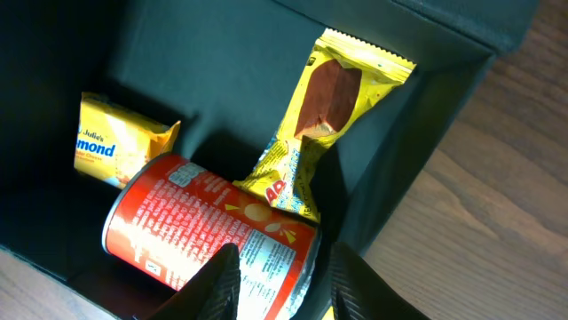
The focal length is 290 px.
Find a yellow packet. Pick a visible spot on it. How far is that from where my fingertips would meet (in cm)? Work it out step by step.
Where the fingertips would meet: at (280, 264), depth ≈ 9.5 cm
Yellow packet: at (353, 71), depth ≈ 14.9 cm
Ahead = object depth - fingertip depth = 14.9 - 9.5 = 5.4 cm
Right of the fingertips ≈ 3.8 cm
Down from the fingertips ≈ -8.0 cm
Distance = √(ahead² + right² + down²) = √(5.4² + 3.8² + (-8.0)²) = 10.4 cm
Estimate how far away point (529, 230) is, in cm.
17.5
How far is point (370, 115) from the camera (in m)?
0.174
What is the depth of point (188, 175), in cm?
15.6
